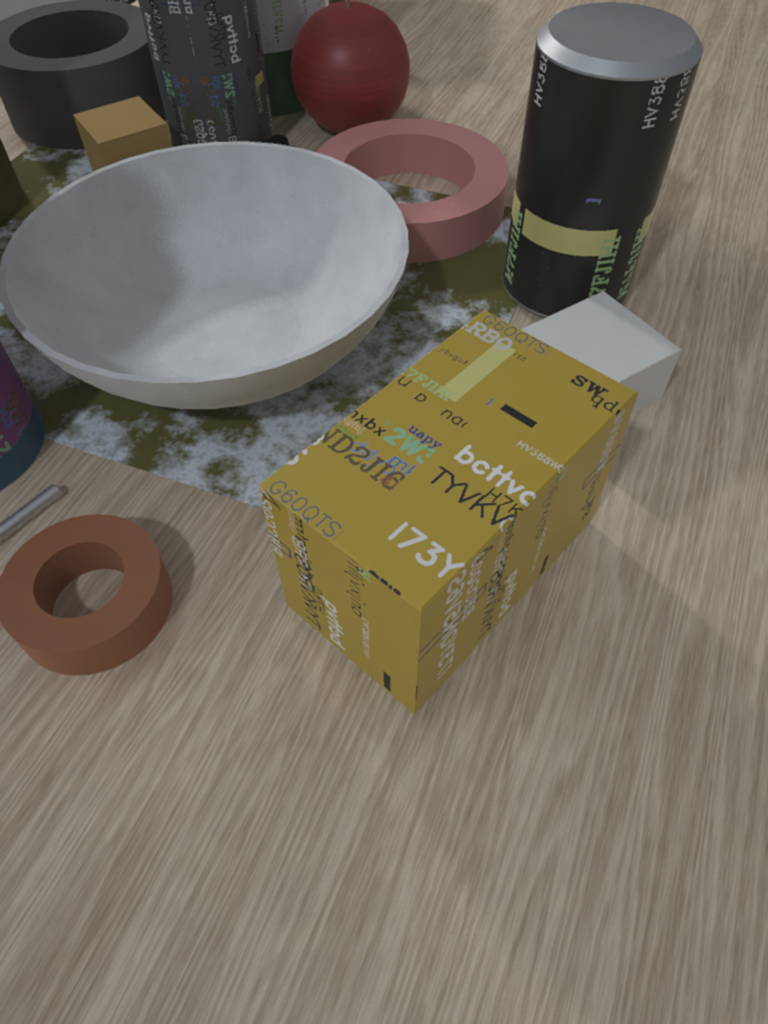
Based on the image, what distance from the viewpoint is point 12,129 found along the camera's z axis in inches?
19.66

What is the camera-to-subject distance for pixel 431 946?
0.211 metres

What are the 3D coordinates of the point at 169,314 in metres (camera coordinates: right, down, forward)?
(-0.110, -0.101, 0.374)

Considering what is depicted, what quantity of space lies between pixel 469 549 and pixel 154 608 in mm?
124

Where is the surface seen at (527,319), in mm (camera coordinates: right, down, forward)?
(74, -99, 376)

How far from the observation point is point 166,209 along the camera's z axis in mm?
385

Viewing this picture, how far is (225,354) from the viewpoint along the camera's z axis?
1.166ft

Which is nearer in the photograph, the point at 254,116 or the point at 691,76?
the point at 691,76

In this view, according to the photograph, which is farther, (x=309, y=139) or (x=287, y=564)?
(x=309, y=139)

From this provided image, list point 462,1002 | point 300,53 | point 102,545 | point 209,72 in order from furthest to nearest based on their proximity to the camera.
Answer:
1. point 300,53
2. point 209,72
3. point 102,545
4. point 462,1002

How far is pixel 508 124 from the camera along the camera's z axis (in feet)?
1.633

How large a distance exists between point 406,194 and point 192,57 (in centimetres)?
14.1

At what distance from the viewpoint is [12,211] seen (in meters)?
0.433

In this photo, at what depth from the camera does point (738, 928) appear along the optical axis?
0.699 ft

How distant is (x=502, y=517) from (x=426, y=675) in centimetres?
6.0

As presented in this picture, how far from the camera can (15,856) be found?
8.90 inches

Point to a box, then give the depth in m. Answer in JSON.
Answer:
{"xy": [443, 501], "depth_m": 0.214}

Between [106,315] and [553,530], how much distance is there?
245mm
